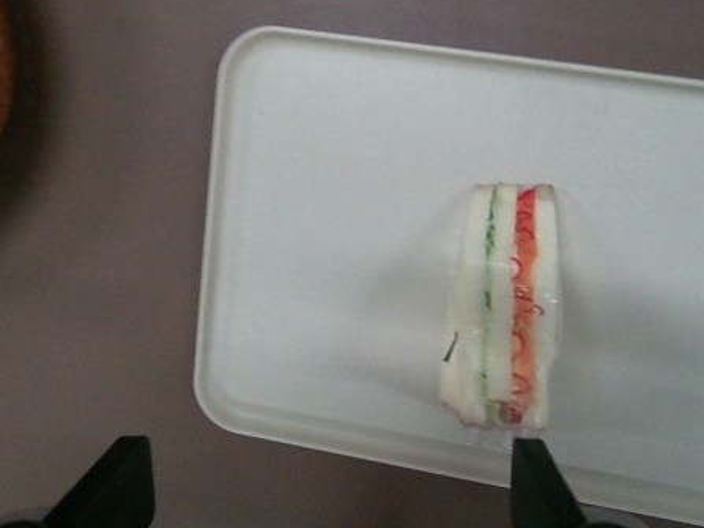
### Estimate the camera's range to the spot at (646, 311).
The depth is 14.2 inches.

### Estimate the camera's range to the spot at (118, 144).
The depth is 16.0 inches.

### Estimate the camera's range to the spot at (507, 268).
The depth is 12.7 inches.

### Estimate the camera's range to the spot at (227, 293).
The depth is 16.2 inches.

